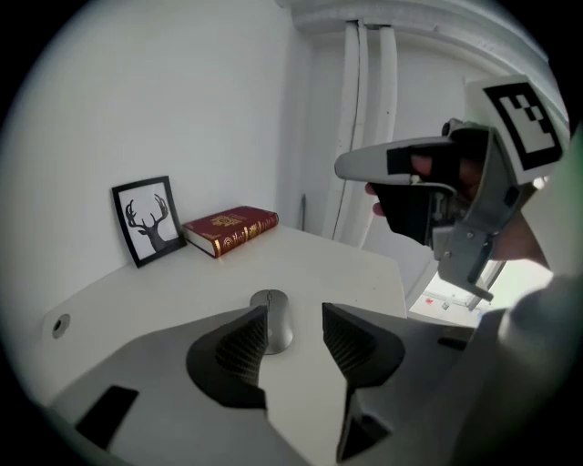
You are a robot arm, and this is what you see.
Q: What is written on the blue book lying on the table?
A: The book isn't blue; it's dark red.
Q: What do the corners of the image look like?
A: The corners are dark, with the view fading to black around a rounded edge.
Q: does the mouse seen at (272, 319) sit closer to the lens than the spot at pixel (331, 140) does
A: yes
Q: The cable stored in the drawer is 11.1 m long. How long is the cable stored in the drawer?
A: 11.1 m
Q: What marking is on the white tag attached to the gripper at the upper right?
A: It has a black-and-white square pattern, like a fiducial marker.
